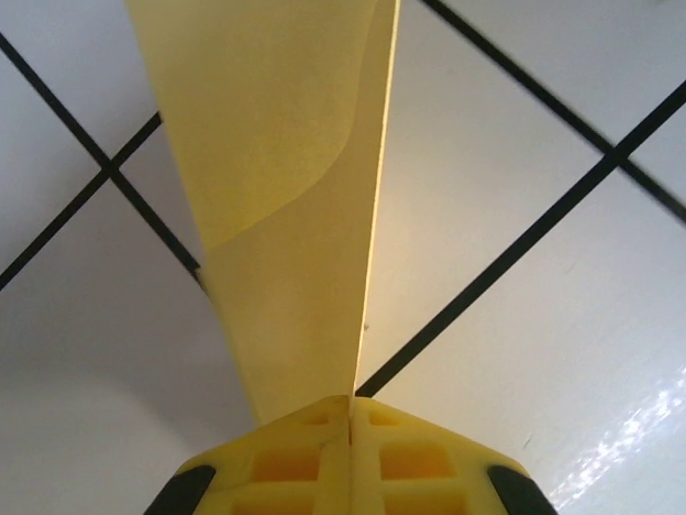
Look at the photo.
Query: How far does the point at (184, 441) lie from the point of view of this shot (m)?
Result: 0.120 m
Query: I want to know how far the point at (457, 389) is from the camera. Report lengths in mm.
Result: 109 mm
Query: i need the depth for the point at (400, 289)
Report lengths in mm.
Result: 114 mm
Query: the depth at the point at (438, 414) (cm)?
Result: 10.9 cm
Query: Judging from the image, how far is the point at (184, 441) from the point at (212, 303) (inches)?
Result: 1.5 in
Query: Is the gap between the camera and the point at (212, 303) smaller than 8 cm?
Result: Nope
